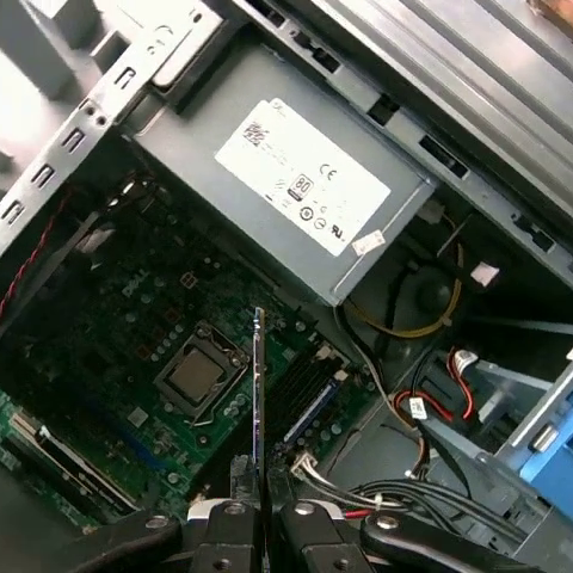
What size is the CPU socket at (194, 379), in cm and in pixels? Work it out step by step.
Real size ≈ 6.5 cm
Endpoints: (174, 404), (228, 340)
Size in pixels = √((228 − 174)² + (404 − 340)²) = 84 px
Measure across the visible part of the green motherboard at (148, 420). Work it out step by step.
Real size ≈ 24.6 cm
Endpoints: (67, 516), (266, 283)
Size in pixels = √((266 − 67)² + (516 − 283)²) = 306 px
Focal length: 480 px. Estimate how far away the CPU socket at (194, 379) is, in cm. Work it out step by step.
Distance from the camera = focal length × real size / size in pixels = 480 × 6.5 / 84 = 37.1 cm
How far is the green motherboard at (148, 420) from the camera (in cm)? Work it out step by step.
Distance from the camera = focal length × real size / size in pixels = 480 × 24.6 / 306 = 38.6 cm
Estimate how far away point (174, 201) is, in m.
0.377
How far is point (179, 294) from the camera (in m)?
0.375
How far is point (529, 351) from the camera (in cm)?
27.4
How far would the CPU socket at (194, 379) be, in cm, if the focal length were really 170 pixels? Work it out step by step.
Distance from the camera = focal length × real size / size in pixels = 170 × 6.5 / 84 = 13.2 cm
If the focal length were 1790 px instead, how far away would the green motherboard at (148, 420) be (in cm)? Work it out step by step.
Distance from the camera = focal length × real size / size in pixels = 1790 × 24.6 / 306 = 143.9 cm
